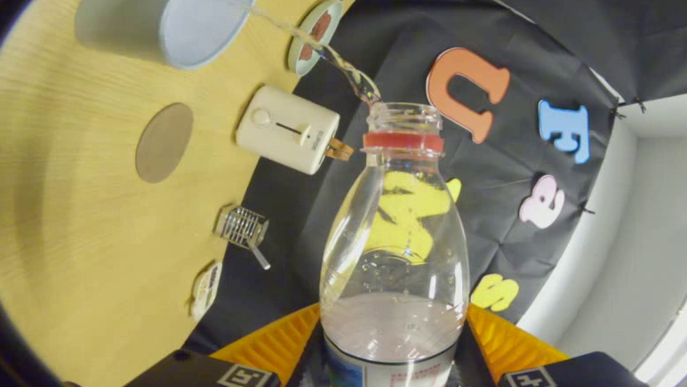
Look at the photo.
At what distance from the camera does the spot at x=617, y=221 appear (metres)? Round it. Approximately 1.24 m.
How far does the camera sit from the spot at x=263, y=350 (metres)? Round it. Approximately 0.09 m.
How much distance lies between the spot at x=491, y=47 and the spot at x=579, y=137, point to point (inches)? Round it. Approximately 25 in.
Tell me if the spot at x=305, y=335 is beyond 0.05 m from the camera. Yes.
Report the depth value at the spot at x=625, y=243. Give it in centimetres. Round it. Approximately 123 cm.
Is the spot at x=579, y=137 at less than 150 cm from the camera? Yes.
